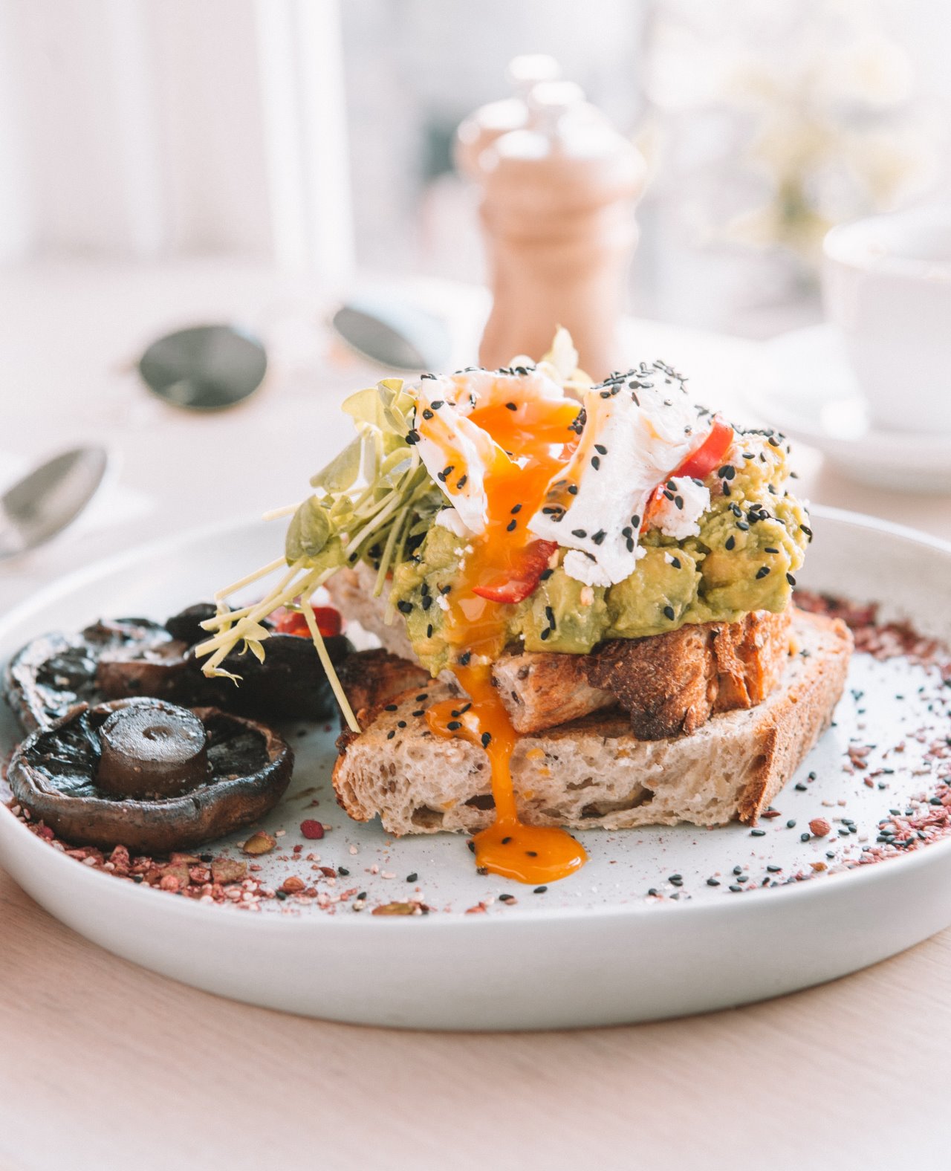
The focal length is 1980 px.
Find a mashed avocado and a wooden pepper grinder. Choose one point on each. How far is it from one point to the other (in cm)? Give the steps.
Mashed avocado: pixel (660, 576), depth ≈ 43.7 cm
Wooden pepper grinder: pixel (558, 229), depth ≈ 64.1 cm
Offset in the image plane ≈ 11.4 cm
Depth offset = 64.1 - 43.7 = 20.4 cm
Straight-line distance = √(offset in the image plane² + depth offset²) = √(11.4² + 20.4²) = 23.4 cm
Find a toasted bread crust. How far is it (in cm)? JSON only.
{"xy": [601, 759], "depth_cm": 44.5}
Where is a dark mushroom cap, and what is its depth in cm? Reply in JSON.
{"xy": [148, 821], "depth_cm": 42.6}
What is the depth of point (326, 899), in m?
0.42
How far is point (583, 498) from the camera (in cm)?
43.1
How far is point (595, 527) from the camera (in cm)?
43.1
